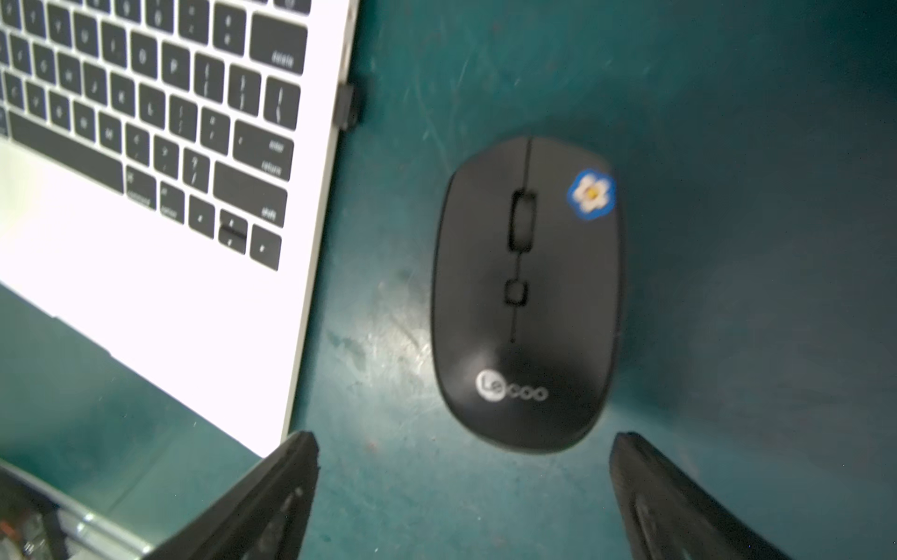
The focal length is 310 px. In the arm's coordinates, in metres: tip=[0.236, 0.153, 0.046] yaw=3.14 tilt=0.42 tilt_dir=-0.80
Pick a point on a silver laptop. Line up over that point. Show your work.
Silver laptop: at (169, 131)
Where the gripper would land: (484, 388)
Error right in the image ≈ -0.152 m
Error up in the image ≈ 0.102 m
Image right, in the arm's axes = (cos(yaw), sin(yaw)) = (cos(3.14), sin(3.14)) = (-1.000, 0.002)
Image up, in the arm's axes = (-sin(yaw), cos(yaw)) = (-0.002, -1.000)
Move = error right · image right + error up · image up = -0.152 · (-1.000, 0.002) + 0.102 · (-0.002, -1.000) = (0.152, -0.102) m
Goal = tip + move = (0.236, 0.153) + (0.152, -0.102) = (0.388, 0.051) m
Length of the move = √(0.152² + (-0.102)²) = 0.183 m
Already lined up (within 0.02 m)? 0.183 ≥ 0.02, so no
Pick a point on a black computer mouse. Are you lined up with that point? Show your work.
Black computer mouse: at (528, 275)
Where the gripper would land: (484, 388)
Error right in the image ≈ 0.018 m
Error up in the image ≈ 0.050 m
Image right, in the arm's axes = (cos(yaw), sin(yaw)) = (cos(3.14), sin(3.14)) = (-1.000, 0.002)
Image up, in the arm's axes = (-sin(yaw), cos(yaw)) = (-0.002, -1.000)
Move = error right · image right + error up · image up = 0.018 · (-1.000, 0.002) + 0.050 · (-0.002, -1.000) = (-0.018, -0.050) m
Goal = tip + move = (0.236, 0.153) + (-0.018, -0.050) = (0.218, 0.103) m
Length of the move = √((-0.018)² + (-0.050)²) = 0.053 m
Lined up (within 0.02 m)? 0.053 ≥ 0.02, so no
